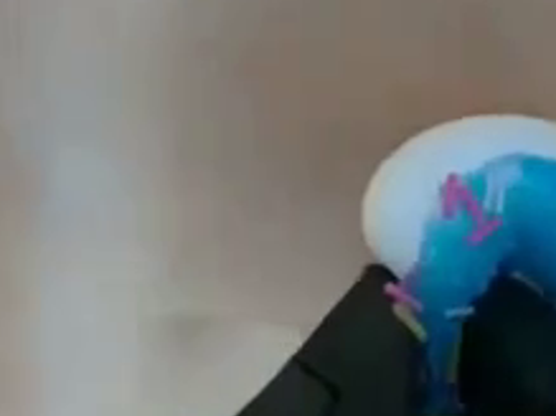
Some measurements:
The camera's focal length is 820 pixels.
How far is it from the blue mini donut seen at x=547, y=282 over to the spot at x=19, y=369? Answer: about 8.5 cm
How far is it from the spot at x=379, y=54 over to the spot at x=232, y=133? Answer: about 2.3 cm
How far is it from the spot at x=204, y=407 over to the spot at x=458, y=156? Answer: about 6.3 cm
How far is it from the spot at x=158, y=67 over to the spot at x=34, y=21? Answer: about 1.7 cm
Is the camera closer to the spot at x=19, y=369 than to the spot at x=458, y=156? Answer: no
